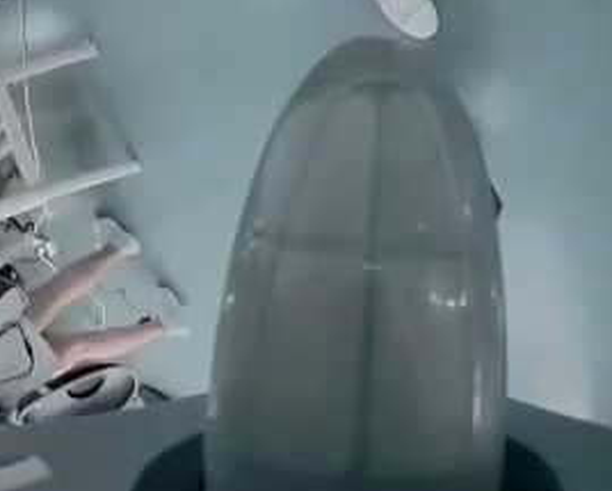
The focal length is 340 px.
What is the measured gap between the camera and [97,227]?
1.588m

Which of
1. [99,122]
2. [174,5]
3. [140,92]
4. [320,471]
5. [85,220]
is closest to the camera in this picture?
[320,471]

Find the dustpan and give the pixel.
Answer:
(352, 291)

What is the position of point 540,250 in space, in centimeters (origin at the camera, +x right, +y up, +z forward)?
(68.9, -2.8, 88.2)

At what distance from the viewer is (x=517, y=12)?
608 millimetres

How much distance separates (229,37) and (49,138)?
121.5 centimetres

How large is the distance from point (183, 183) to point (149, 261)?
537 millimetres

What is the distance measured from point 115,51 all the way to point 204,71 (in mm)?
438

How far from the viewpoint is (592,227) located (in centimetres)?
78.2

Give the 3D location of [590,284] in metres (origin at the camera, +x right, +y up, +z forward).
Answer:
(0.878, -0.146, 0.865)

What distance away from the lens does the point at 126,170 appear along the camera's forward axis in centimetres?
127.1

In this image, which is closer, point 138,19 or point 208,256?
point 138,19

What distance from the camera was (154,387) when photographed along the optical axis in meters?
2.415

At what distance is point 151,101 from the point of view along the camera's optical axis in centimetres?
116.2

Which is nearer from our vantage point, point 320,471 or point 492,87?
point 320,471

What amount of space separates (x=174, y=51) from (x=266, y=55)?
351 mm

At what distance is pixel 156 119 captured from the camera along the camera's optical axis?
1.194 m

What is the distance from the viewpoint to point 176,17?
96.1 centimetres
